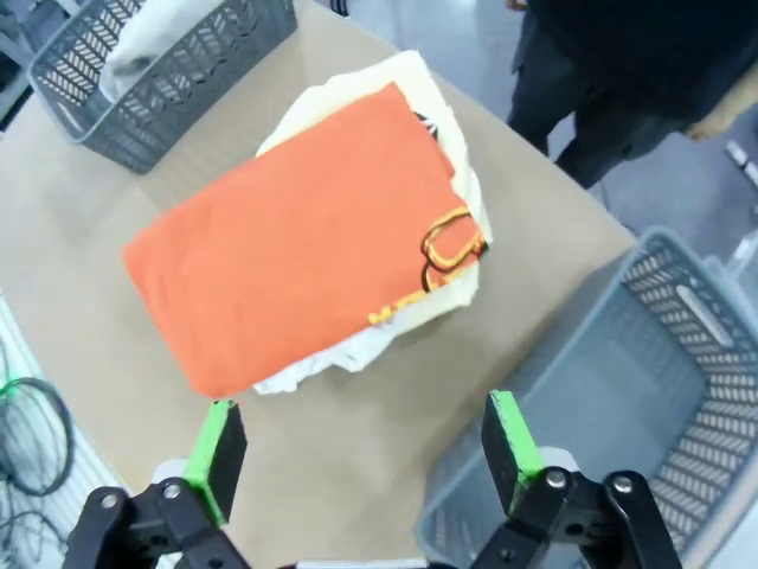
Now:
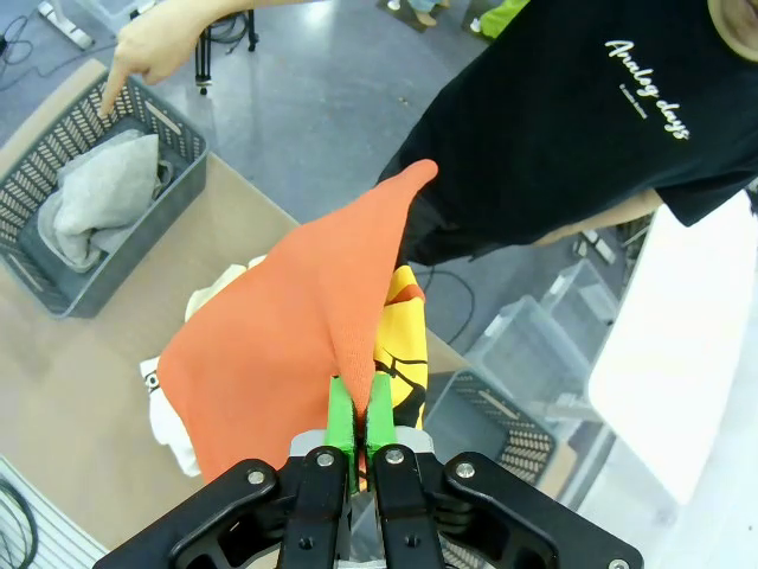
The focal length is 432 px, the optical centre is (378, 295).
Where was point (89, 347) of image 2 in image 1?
[135, 207]
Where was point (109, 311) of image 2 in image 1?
[165, 164]
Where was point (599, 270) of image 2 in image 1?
out of view
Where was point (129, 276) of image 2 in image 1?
[195, 124]
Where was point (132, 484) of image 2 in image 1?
[154, 384]
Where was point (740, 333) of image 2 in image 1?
out of view
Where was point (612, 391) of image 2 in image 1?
out of view
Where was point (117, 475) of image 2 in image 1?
[139, 371]
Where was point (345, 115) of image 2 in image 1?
[501, 48]
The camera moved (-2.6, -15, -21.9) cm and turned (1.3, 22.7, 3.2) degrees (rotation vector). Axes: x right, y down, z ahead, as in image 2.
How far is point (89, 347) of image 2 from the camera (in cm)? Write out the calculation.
Same point in image 1: (135, 207)
Lens distortion: too large to triangulate
Depth ≈ 52.3 cm
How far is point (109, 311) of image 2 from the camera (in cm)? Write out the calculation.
Same point in image 1: (165, 164)
Lens distortion: too large to triangulate
Depth ≈ 54.1 cm
